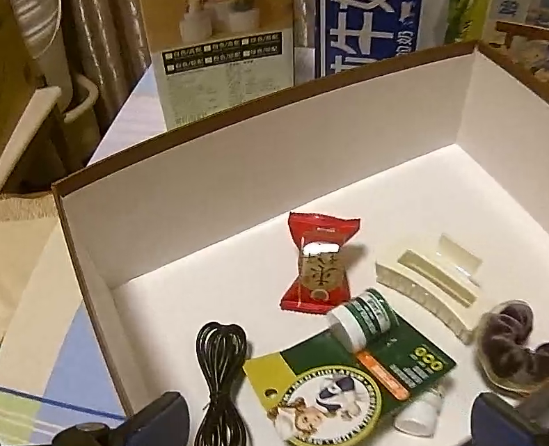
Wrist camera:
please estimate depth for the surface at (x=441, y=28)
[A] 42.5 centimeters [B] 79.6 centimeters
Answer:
[A]
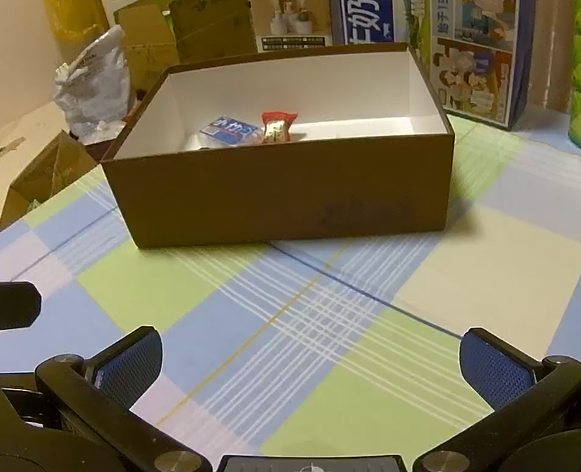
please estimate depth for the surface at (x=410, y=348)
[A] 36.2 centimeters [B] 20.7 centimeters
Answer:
[A]
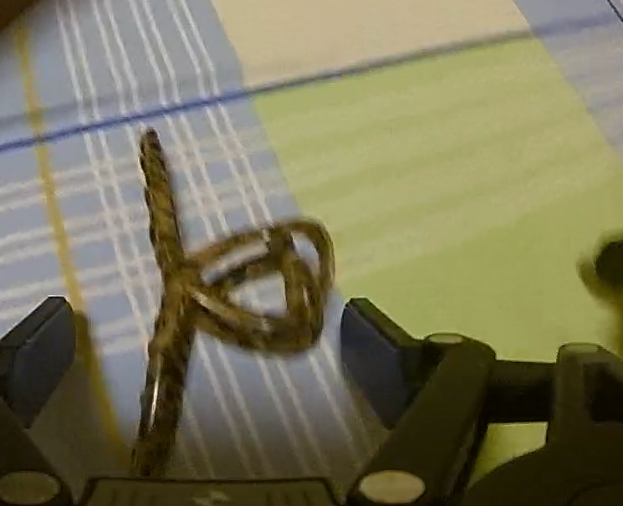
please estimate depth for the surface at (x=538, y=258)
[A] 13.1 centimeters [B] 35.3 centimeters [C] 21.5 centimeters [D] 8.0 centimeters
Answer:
[C]
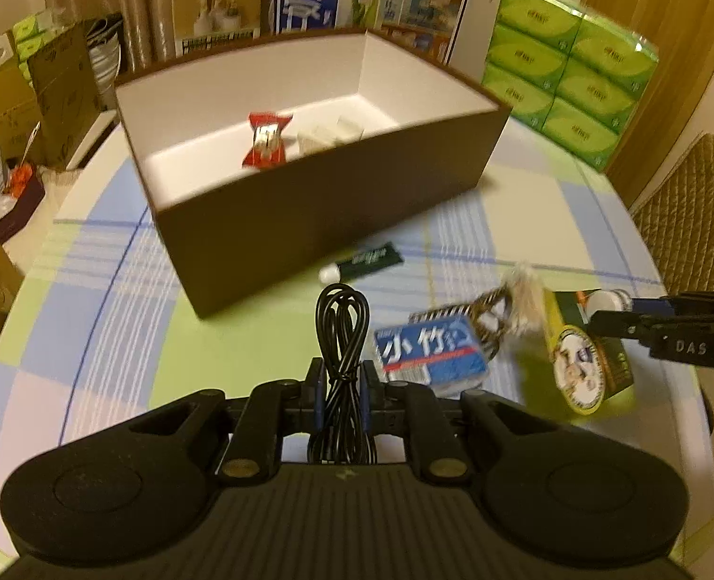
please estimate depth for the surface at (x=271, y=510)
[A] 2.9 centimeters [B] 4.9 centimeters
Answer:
[B]
